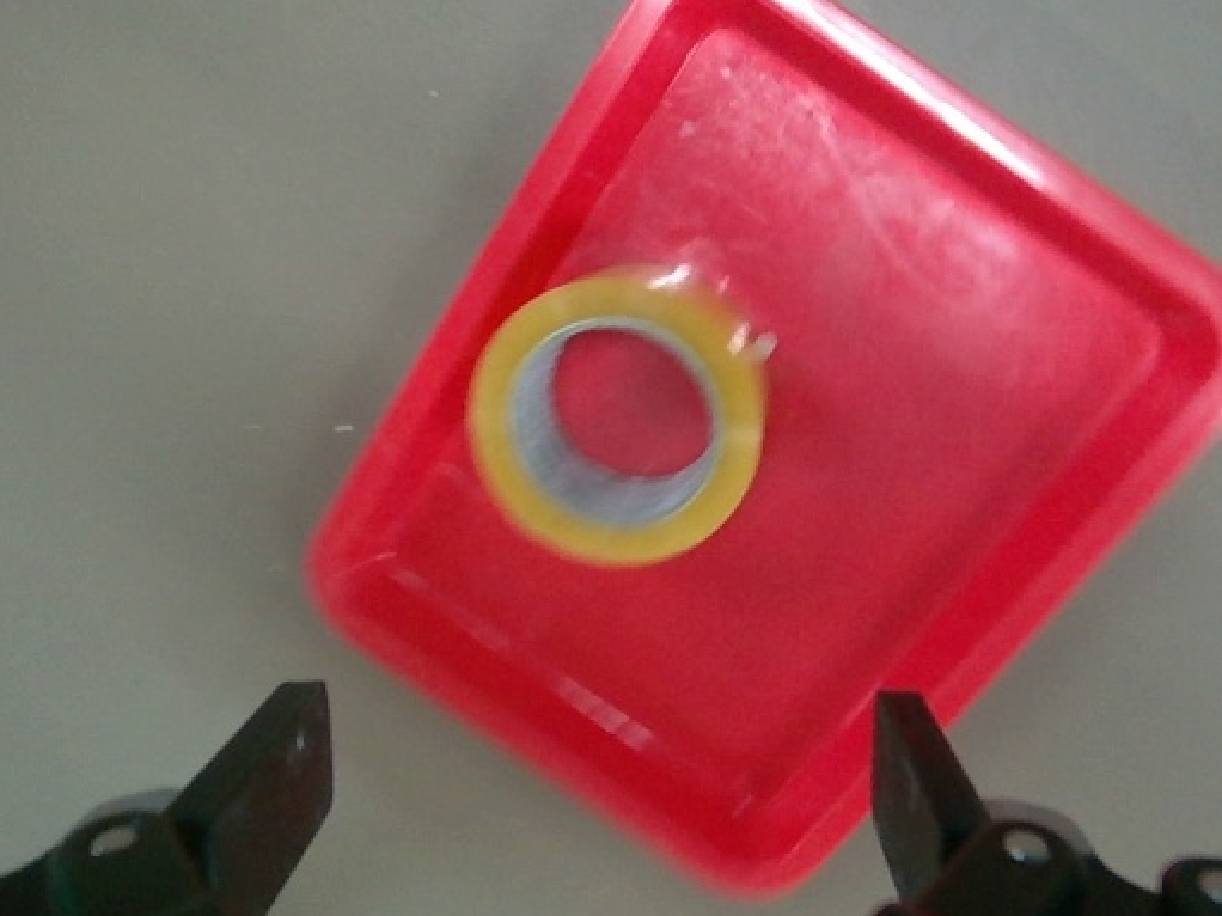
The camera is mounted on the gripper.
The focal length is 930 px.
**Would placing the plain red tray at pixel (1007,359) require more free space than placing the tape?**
Yes.

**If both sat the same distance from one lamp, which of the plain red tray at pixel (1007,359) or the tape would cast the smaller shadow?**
The tape.

